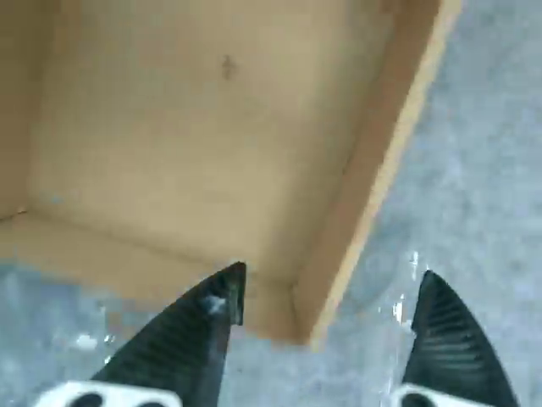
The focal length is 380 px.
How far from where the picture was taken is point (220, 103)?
0.163m

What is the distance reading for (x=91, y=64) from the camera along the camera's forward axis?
159 millimetres

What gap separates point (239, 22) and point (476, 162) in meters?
0.117

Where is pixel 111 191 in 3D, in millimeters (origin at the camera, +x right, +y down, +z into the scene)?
(-78, -6, 174)

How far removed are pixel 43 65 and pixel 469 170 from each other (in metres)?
0.188

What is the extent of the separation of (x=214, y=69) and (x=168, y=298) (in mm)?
97

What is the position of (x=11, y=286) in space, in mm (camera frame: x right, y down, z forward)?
(-135, 41, 190)

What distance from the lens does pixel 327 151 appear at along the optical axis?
0.555 ft

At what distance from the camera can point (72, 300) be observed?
7.59 inches

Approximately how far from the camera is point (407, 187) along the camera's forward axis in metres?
0.172

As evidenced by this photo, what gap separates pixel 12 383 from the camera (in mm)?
209

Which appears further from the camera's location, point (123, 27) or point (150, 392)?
point (123, 27)

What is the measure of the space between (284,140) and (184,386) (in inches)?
4.36

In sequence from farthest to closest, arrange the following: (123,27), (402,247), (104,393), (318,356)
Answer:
(318,356), (402,247), (123,27), (104,393)

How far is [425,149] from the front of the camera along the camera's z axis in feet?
0.549

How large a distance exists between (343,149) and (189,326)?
10.5cm

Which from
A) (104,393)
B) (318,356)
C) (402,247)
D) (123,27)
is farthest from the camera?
(318,356)

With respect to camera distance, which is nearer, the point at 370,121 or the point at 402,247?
the point at 370,121

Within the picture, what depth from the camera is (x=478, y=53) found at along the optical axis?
157mm

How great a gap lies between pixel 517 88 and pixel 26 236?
0.221 m

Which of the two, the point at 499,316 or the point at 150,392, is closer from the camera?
the point at 150,392

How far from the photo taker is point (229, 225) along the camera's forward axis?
178 millimetres

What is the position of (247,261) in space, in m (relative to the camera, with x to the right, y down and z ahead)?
(-0.016, 0.028, 0.184)
